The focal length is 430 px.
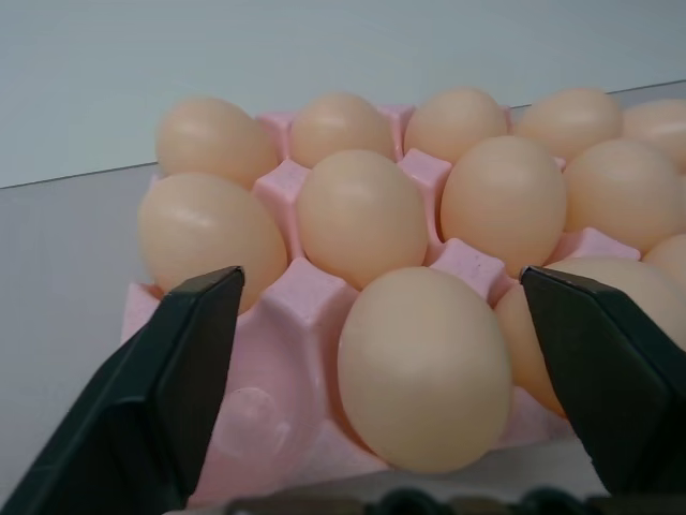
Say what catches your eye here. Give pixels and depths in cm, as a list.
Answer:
- egg [423, 369]: 8.4 cm

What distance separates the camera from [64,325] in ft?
0.437

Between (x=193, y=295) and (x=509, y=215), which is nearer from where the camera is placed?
(x=193, y=295)

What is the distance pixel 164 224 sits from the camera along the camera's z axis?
0.113 meters

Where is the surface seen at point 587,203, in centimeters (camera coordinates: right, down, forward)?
(7.9, -1.9, 13.6)

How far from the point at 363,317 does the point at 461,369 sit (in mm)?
24

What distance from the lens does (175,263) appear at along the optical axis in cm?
11.3

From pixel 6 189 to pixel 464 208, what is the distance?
183 mm

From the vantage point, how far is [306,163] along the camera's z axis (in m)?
0.147

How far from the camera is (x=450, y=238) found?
0.127 meters

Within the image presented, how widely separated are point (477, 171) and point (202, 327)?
0.311ft

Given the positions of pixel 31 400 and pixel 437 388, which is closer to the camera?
pixel 437 388

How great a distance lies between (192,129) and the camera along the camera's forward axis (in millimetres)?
141

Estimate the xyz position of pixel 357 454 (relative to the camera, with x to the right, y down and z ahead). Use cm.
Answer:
(0.3, 4.1, 9.0)

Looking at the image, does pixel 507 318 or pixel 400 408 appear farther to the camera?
pixel 507 318

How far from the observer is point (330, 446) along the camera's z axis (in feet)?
0.298

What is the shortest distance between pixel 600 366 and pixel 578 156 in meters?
0.104

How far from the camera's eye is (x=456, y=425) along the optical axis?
83 mm
